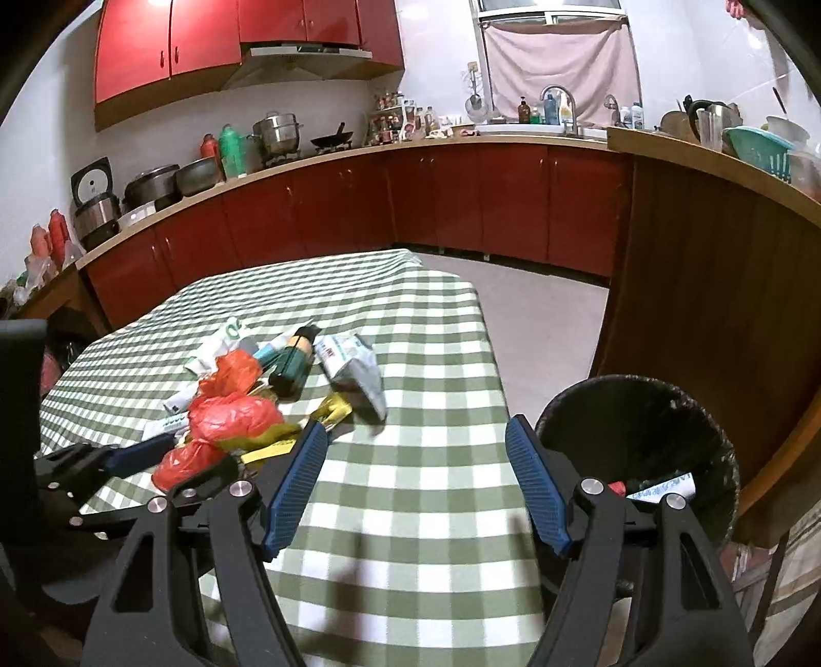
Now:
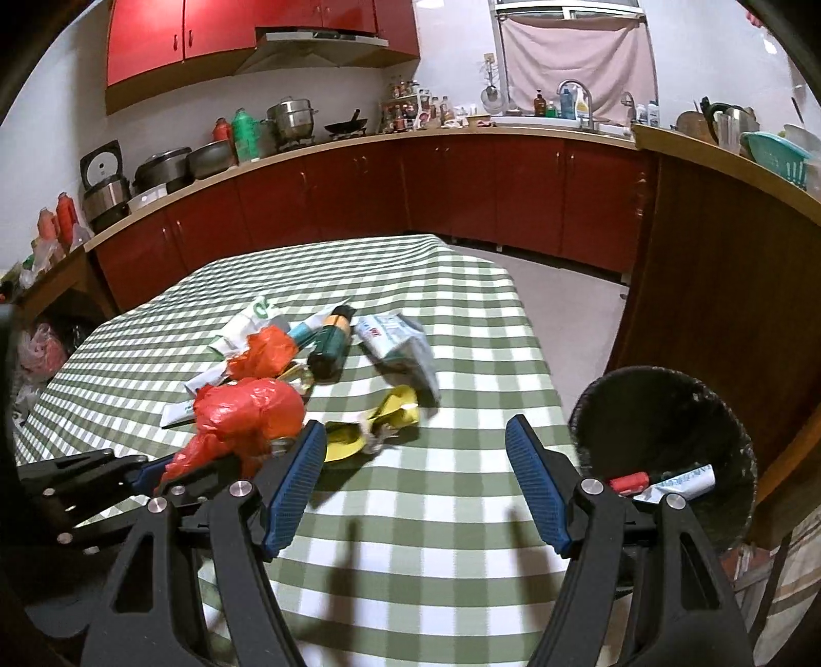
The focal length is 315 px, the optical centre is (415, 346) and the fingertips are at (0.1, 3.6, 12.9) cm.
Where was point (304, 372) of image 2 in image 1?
[269, 390]
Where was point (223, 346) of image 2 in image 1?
[198, 366]
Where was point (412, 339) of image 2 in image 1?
[352, 361]
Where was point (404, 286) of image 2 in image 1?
[368, 304]
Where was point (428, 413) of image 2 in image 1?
[373, 431]
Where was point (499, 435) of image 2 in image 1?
[441, 453]
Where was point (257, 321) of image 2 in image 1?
[229, 343]
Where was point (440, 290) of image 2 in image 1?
[401, 307]
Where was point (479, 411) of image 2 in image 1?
[424, 429]
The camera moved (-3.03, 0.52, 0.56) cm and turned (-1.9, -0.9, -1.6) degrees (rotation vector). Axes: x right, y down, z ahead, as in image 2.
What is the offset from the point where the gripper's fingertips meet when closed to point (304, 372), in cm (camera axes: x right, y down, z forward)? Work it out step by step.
Match in image 1: (269, 390)
Lens distortion: too large to triangulate
Estimated depth ~ 21.5 cm
Right of the camera ~ -8.0 cm
Down from the camera ~ 1.9 cm
From the fingertips = (right, down, depth) - fingertips = (-8.0, 1.9, 21.5) - (0.1, 3.6, 12.9) = (-8.1, -1.7, 8.6) cm
Would the fingertips close on that exact spot? no
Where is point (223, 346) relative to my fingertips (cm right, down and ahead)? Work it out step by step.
Match in image 1: (198, 366)
Lens distortion: too large to triangulate
Estimated depth ~ 23.9 cm
Right of the camera ~ -16.8 cm
Down from the camera ~ 0.0 cm
From the fingertips = (right, down, depth) - fingertips = (-16.8, 0.0, 23.9) - (0.1, 3.6, 12.9) = (-16.9, -3.6, 11.0) cm
Would the fingertips close on that exact spot? no
